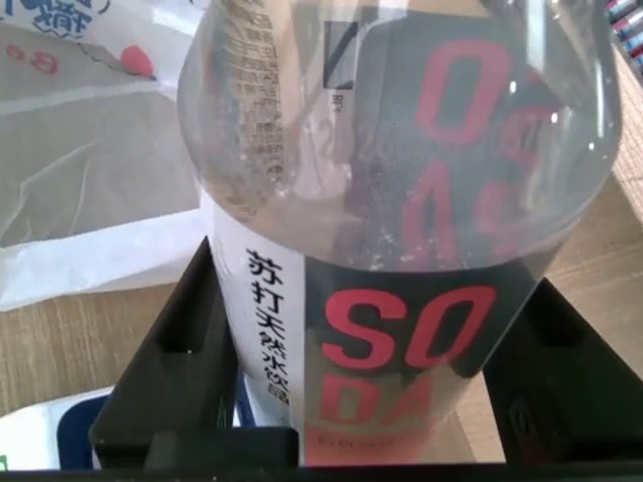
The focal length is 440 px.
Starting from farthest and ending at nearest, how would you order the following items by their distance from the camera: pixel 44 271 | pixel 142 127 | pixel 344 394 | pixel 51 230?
pixel 142 127, pixel 51 230, pixel 44 271, pixel 344 394

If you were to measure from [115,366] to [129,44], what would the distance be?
0.226 meters

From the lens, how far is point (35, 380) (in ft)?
0.700

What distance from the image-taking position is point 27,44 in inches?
11.34

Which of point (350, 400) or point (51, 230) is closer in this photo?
point (350, 400)

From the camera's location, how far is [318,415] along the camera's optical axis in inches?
3.44

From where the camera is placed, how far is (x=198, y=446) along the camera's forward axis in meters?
0.063

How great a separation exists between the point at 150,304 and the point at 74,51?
19.2 cm

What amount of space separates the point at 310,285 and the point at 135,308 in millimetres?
233

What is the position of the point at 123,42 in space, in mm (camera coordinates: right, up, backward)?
(-143, 145, -311)

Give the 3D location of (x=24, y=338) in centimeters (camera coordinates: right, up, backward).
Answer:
(-15.2, -5.0, -21.8)

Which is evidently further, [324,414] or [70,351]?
[70,351]

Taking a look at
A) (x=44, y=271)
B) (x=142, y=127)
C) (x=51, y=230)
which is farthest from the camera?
(x=142, y=127)

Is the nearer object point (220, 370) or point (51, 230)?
point (220, 370)

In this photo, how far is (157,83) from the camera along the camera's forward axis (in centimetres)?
33.4

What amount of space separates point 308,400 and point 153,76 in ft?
1.047

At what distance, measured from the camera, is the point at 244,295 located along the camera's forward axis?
72mm

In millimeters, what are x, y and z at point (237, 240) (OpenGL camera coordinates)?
(-12, 0, -63)

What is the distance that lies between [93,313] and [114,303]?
0.045 feet

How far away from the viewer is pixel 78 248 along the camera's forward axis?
0.201 meters

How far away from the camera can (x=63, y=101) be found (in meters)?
0.289

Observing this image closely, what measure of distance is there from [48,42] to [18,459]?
0.890ft

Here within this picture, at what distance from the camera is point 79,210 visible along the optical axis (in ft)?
0.879
